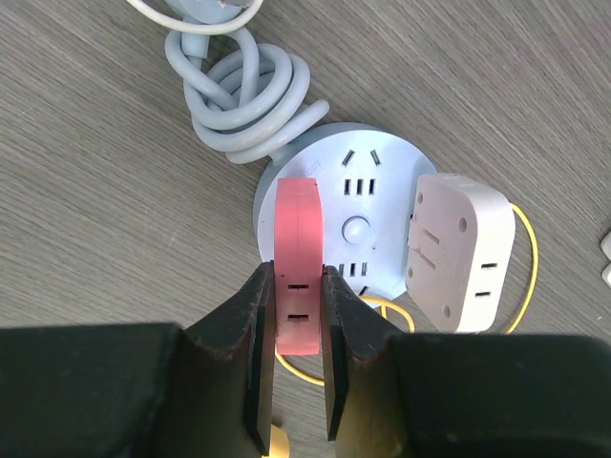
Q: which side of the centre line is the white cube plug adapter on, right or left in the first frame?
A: right
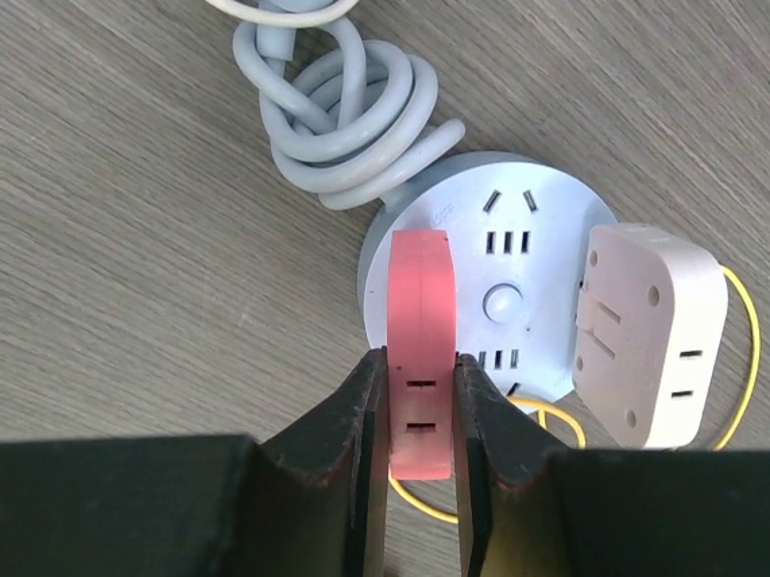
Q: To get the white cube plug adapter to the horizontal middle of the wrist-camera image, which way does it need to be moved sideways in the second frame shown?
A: left
